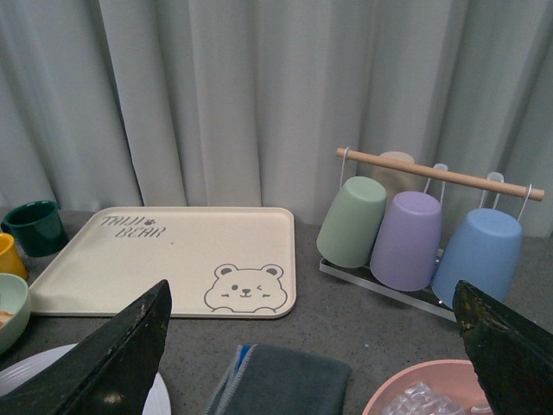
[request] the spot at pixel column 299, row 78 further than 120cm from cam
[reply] No
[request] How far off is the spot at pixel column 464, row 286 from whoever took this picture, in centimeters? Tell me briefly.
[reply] Roughly 9.6cm from the viewpoint.
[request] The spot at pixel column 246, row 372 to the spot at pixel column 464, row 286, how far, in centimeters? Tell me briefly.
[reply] ~31.6cm
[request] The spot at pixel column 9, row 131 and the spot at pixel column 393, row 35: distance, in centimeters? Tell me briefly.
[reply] Around 66.5cm.
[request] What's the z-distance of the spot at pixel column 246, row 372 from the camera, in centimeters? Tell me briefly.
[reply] The spot at pixel column 246, row 372 sits about 36.2cm away.
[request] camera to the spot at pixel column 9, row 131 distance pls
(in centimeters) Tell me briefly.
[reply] About 60.3cm from the camera.
